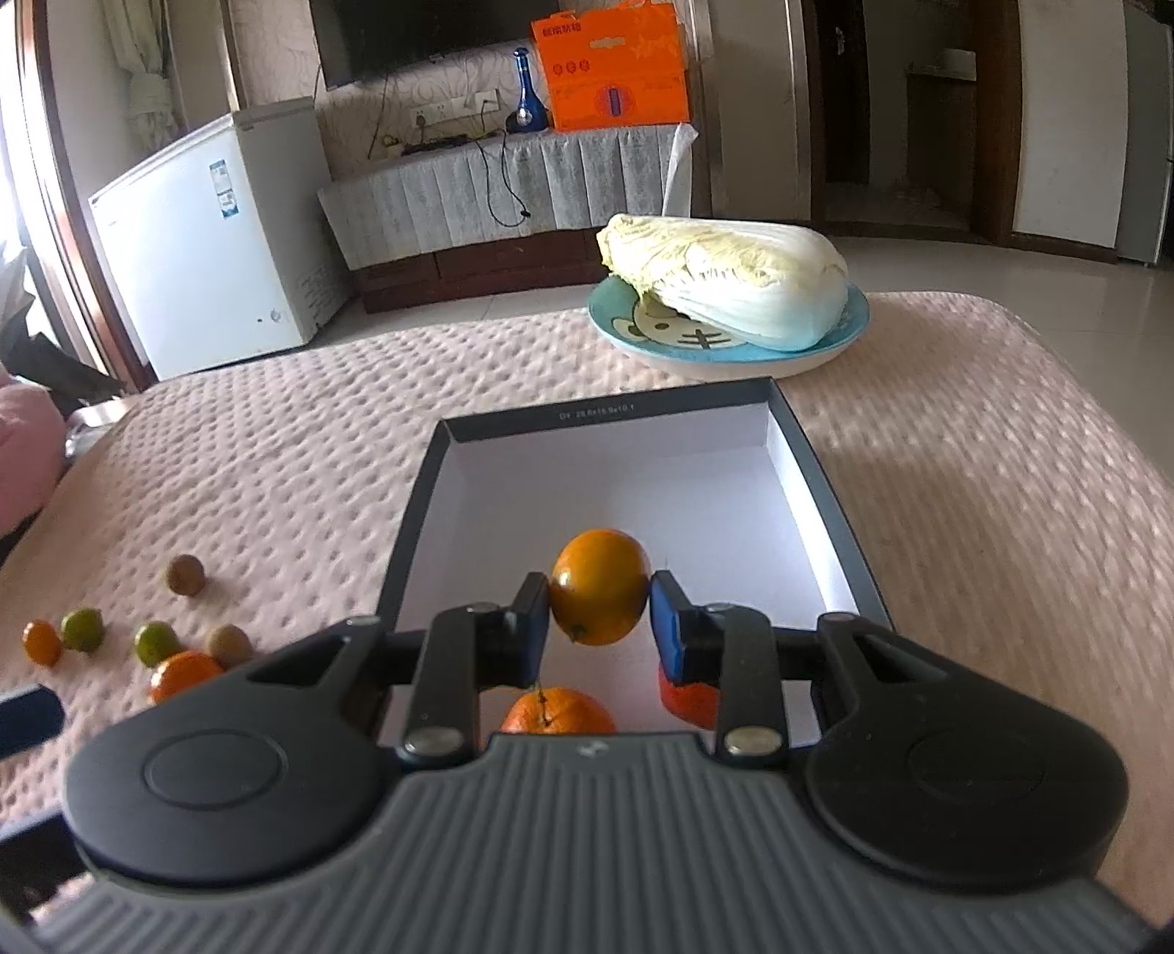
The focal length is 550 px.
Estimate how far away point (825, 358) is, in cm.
30.4
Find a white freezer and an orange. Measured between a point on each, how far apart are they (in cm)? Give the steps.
White freezer: at (226, 266), depth ~ 142.3 cm
Orange: at (601, 571), depth ~ 12.6 cm
Difference in the image plane ~ 138.2 cm
Depth difference = 142.3 - 12.6 = 129.7 cm
Total distance = sqrt(difference in the image plane**2 + depth difference**2) = sqrt(138.2**2 + 129.7**2) = 189.5 cm
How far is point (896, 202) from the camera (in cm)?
224.0
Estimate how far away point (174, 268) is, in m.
1.40
